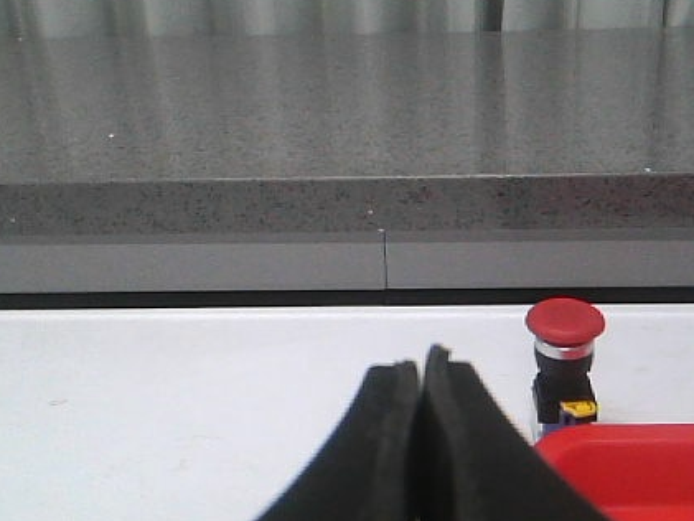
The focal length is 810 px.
Between the spot at pixel 417,498 and the spot at pixel 320,211, the one that comes first in depth is the spot at pixel 417,498.
The distance between the lens and the spot at pixel 135,300 is 61.0 cm.
From the lens, the spot at pixel 424,424 is about 11.0 cm away.
Measured from the camera, the spot at pixel 577,340 is 37.7 cm away.
Measured point to point, the spot at pixel 615,358 and the spot at pixel 424,424 are 41.7 cm apart.
